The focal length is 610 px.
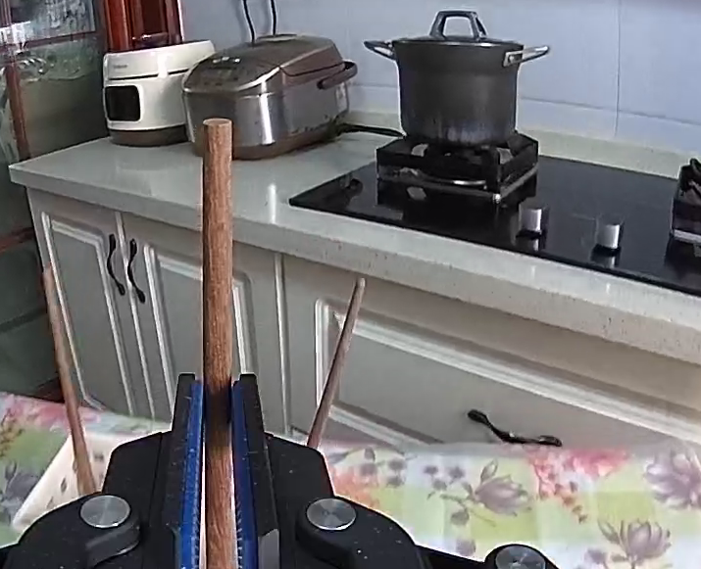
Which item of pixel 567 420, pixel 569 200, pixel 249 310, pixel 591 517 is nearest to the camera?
pixel 591 517

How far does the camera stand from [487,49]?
2.628 ft

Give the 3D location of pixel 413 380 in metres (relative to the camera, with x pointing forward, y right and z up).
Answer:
(0.803, 0.086, -0.127)

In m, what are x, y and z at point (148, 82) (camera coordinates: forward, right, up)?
(1.196, -0.423, 0.436)

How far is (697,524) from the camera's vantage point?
43.2 cm

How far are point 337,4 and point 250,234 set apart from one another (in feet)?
2.353

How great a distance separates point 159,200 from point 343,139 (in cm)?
44.9

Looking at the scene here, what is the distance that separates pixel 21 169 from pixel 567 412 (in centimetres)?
118.9

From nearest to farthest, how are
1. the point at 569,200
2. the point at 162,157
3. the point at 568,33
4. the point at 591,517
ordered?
the point at 591,517, the point at 569,200, the point at 568,33, the point at 162,157

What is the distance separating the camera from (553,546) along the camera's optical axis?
1.418ft

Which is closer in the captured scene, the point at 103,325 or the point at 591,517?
the point at 591,517

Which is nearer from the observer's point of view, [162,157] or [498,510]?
[498,510]

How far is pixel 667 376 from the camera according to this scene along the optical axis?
59.1 cm

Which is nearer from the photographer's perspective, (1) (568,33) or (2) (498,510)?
(2) (498,510)

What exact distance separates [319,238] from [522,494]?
1.368 feet

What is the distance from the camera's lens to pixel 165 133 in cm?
124.3

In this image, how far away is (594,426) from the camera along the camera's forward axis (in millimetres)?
668

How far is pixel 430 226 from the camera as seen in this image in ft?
2.552

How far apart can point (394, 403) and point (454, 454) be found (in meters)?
0.305

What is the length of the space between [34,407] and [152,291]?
0.524 meters

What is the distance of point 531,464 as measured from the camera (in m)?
0.519

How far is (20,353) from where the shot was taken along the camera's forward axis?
1525 millimetres

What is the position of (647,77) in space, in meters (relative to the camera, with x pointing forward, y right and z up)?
(0.979, 0.568, 0.360)
